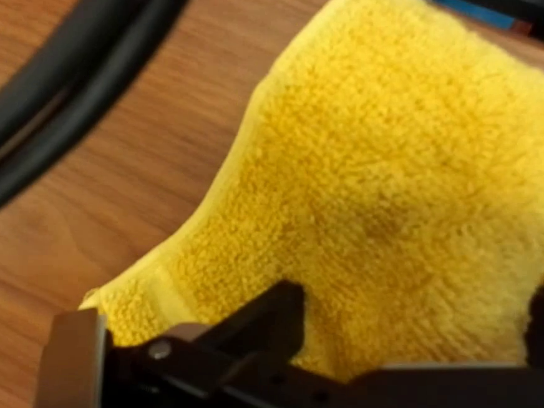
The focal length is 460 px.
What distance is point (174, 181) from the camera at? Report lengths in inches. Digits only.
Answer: 6.4
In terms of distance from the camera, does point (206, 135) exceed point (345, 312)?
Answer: yes
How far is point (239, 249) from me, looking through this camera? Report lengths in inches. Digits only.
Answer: 5.8
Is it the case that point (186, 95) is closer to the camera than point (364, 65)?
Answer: no
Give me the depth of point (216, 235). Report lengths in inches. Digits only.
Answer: 5.9
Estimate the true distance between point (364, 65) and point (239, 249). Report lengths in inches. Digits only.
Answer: 2.7
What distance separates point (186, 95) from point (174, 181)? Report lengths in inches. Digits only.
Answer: 1.2
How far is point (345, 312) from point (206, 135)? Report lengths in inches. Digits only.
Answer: 3.0
